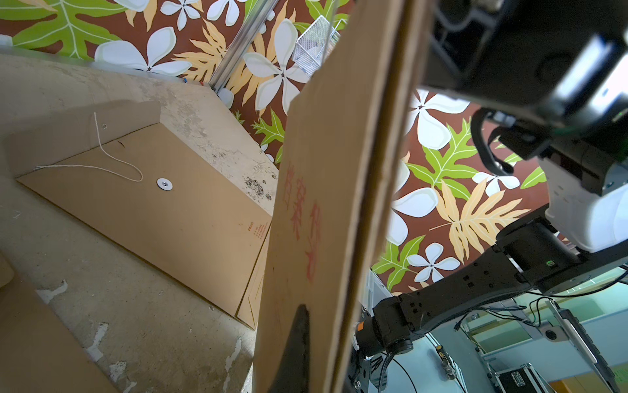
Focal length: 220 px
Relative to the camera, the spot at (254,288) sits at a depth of 0.389 metres.
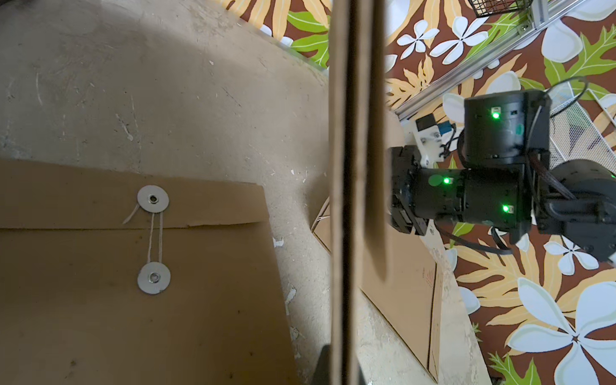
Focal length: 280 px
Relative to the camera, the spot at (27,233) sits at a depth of 0.208 metres.
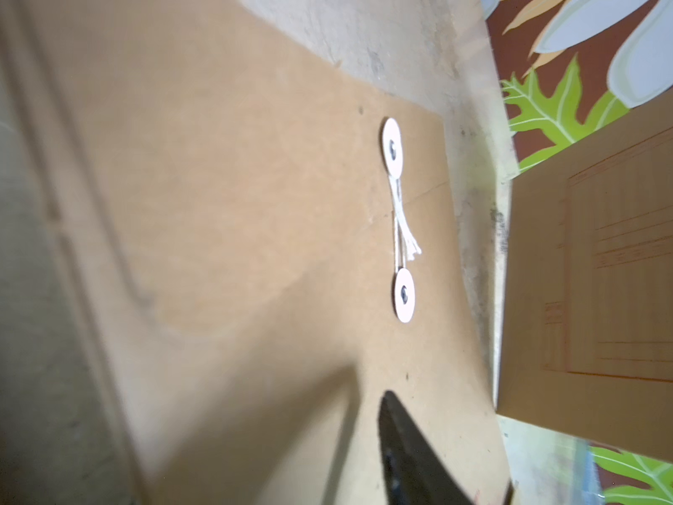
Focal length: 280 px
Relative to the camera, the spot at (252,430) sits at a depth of 0.076 metres.
